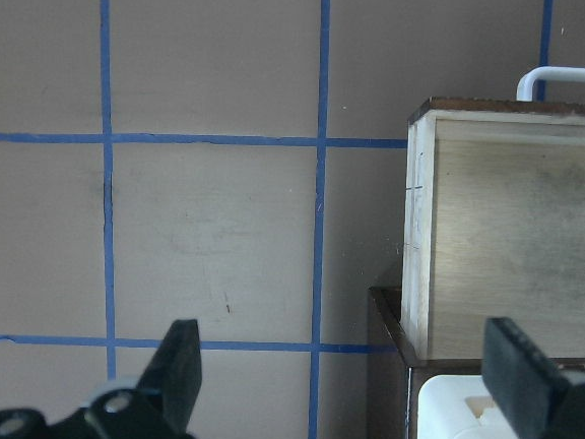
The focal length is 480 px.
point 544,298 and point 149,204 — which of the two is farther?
point 149,204

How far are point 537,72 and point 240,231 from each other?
334mm

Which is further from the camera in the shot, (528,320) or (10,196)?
(10,196)

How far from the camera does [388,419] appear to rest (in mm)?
412

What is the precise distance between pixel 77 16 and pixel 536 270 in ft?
1.745

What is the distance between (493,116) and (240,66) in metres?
0.283

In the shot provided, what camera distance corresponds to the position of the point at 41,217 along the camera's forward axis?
1.797ft

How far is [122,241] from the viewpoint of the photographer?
54.8 cm

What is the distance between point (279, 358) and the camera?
55.7 cm

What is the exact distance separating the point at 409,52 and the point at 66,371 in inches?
21.11

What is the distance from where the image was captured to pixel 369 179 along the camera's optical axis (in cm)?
52.8

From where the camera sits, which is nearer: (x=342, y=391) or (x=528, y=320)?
(x=528, y=320)

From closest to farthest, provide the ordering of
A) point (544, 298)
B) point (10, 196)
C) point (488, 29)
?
point (544, 298) < point (488, 29) < point (10, 196)

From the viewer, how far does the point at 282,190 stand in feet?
1.749

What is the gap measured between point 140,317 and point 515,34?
20.68 inches

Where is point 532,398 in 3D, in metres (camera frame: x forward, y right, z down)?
(0.110, 0.056, 0.042)

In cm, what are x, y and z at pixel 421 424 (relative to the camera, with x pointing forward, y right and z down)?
(32.4, 8.8, 14.0)

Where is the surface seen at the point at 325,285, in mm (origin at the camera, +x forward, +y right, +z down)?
(544, 38, 75)

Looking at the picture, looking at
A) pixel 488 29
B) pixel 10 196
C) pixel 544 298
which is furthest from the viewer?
pixel 10 196

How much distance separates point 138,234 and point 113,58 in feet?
0.643

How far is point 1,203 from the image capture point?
0.547 metres

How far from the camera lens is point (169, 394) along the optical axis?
0.381 feet

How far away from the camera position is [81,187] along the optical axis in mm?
542
